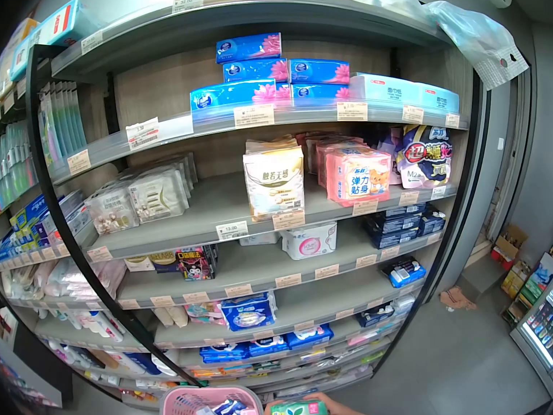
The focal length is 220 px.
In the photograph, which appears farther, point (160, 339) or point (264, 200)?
point (160, 339)

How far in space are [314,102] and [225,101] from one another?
22.0cm

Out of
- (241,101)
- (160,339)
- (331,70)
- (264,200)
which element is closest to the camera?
(241,101)

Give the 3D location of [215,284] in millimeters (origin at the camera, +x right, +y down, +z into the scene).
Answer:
(-134, 164, 448)

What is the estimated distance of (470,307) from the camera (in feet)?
4.21

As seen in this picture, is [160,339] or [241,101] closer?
[241,101]

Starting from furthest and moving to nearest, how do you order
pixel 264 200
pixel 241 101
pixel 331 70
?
pixel 331 70, pixel 264 200, pixel 241 101

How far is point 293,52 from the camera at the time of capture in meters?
0.56

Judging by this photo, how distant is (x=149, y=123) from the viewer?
0.876 feet

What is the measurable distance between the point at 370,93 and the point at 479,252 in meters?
2.29

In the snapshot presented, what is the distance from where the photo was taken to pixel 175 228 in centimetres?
39.3

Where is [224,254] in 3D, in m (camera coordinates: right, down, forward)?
(-0.134, 0.119, 0.548)

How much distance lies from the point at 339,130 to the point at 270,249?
425 millimetres

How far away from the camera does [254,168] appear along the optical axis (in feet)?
1.09

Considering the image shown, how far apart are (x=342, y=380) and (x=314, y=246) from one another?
1185mm

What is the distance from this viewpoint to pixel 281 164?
33.5 cm

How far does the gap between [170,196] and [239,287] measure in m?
0.23

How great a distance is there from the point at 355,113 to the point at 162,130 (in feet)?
0.96

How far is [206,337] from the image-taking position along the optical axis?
0.53m

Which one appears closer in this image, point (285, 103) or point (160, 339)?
point (285, 103)

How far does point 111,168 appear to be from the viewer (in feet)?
1.80

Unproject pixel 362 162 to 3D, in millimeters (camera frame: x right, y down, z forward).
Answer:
(147, -78, 358)

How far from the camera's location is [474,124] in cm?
34.3
